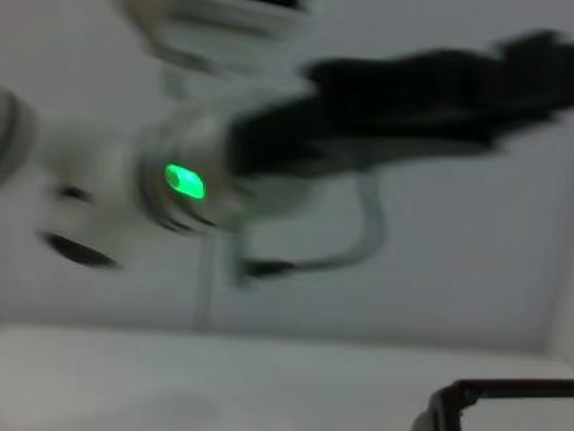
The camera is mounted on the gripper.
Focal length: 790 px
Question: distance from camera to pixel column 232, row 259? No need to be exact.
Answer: The depth is 73 cm.

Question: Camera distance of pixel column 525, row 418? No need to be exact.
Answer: Somewhere near 69 cm.

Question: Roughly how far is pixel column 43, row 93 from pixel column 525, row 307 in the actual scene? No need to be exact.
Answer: 52 cm or so.

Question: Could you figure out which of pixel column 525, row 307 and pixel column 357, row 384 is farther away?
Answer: Pixel column 525, row 307 is further.

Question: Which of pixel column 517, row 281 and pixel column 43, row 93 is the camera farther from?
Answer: Farther: pixel column 517, row 281

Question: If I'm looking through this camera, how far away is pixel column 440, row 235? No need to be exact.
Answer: Approximately 78 cm.

